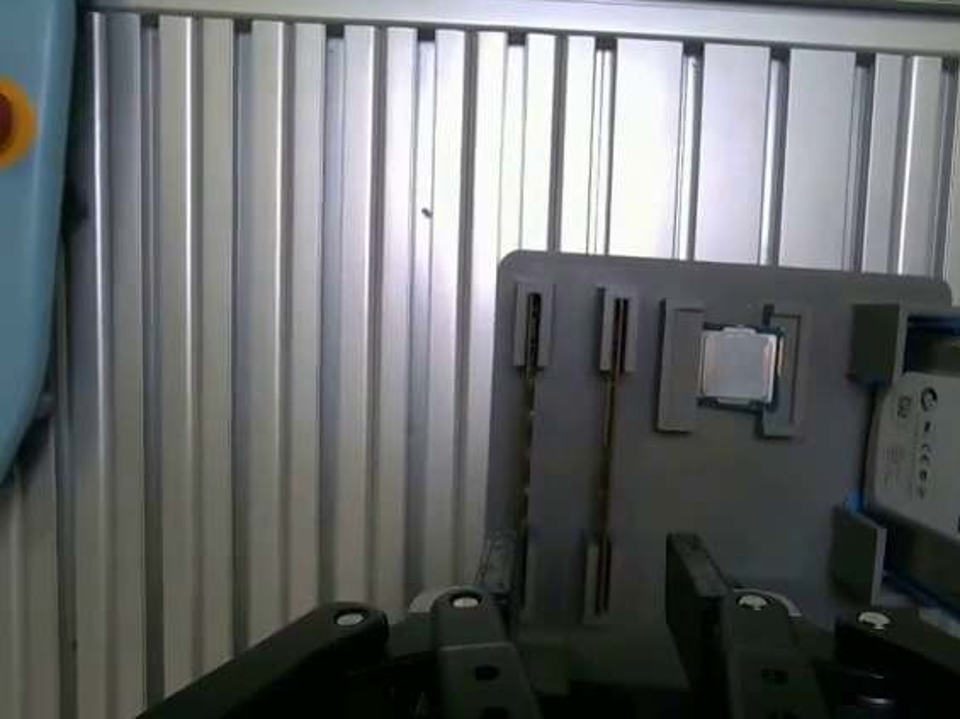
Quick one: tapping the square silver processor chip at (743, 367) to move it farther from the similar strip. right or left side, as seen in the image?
left
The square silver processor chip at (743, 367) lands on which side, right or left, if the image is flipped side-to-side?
left
